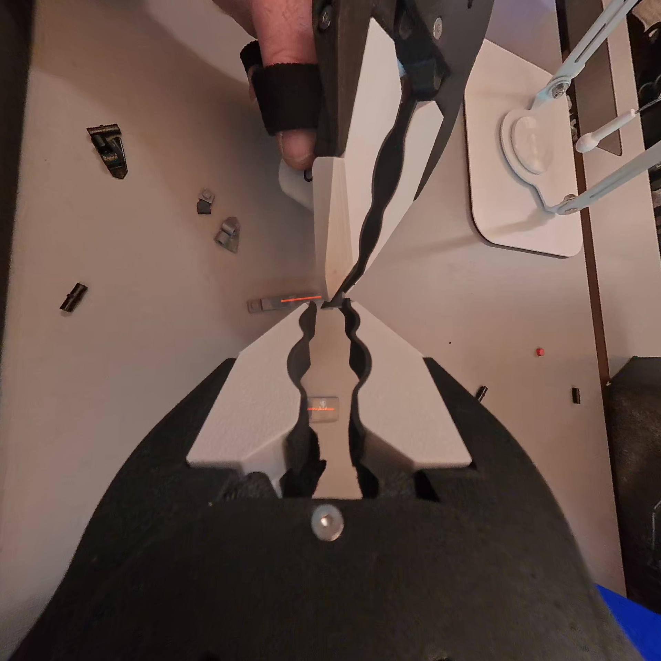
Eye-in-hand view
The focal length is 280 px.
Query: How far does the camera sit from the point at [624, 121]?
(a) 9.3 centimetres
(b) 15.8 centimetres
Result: b
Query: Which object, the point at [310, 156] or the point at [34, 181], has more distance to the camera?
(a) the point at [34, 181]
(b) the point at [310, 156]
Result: a
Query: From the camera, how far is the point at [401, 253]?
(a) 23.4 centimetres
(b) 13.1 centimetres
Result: a
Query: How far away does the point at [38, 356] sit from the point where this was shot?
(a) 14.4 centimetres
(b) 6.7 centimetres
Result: a
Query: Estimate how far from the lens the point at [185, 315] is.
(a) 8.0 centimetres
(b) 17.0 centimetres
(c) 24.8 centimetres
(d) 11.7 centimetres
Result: b
